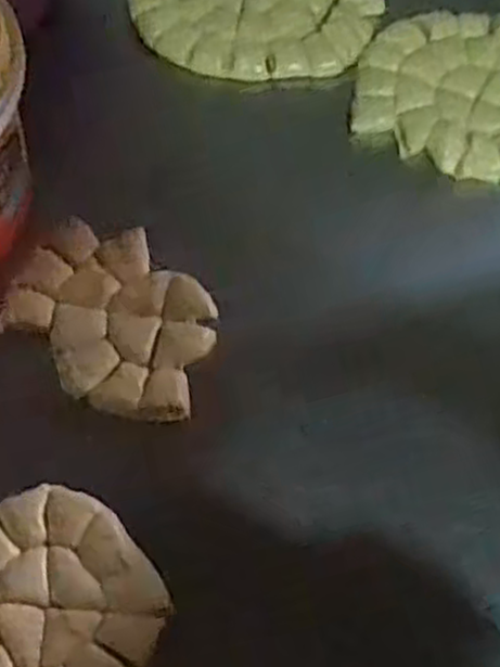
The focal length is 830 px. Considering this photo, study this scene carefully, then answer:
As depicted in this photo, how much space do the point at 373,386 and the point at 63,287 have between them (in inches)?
11.30

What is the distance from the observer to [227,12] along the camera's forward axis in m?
0.808

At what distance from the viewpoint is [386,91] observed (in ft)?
2.542

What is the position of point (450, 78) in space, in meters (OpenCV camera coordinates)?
(0.183, -0.231, 0.789)

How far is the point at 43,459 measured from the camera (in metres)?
0.718

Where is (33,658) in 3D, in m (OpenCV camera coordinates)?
(-0.142, 0.212, 0.522)

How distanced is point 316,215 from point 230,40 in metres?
0.181

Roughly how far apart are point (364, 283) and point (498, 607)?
12.48 inches

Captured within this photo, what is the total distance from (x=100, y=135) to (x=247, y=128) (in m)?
0.137

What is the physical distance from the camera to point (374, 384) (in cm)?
75.4

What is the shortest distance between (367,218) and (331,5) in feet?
0.710

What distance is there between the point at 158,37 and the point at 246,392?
33.4 cm

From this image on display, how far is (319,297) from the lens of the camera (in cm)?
78.1

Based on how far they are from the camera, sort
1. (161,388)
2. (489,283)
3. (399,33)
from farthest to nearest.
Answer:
1. (399,33)
2. (489,283)
3. (161,388)

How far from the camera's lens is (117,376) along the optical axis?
62.8 centimetres

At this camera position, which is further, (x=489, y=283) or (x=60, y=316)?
(x=489, y=283)

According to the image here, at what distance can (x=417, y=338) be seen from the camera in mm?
751

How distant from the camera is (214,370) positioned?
2.527 ft

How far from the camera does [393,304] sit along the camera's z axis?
764 millimetres

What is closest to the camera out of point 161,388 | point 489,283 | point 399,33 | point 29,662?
point 29,662

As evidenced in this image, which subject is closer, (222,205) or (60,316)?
(60,316)

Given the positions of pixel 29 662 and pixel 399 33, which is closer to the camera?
pixel 29 662

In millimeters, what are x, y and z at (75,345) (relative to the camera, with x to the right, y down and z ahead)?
(-136, 10, 644)
